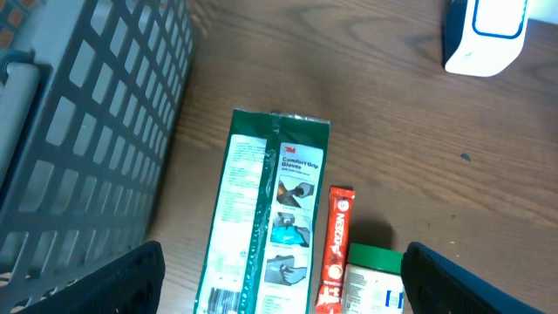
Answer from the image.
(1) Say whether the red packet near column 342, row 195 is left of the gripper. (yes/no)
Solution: No.
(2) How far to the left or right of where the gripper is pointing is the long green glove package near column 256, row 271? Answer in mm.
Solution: It comes to 29 mm to the left.
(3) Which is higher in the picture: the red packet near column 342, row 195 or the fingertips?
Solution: In the picture, the red packet near column 342, row 195 appears higher than the fingertips.
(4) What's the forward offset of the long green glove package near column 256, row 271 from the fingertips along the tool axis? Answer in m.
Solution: Roughly 0.176 m ahead of the tips.
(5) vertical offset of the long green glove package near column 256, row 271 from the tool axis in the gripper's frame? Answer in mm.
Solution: You'd move 203 mm down.
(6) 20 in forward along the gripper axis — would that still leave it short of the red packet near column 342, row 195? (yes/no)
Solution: No.
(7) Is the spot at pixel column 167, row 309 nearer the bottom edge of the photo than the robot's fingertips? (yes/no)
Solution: Yes.
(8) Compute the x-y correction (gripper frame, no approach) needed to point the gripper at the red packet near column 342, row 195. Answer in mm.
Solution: It's 82 mm to the right and 142 mm down in the gripper's frame.
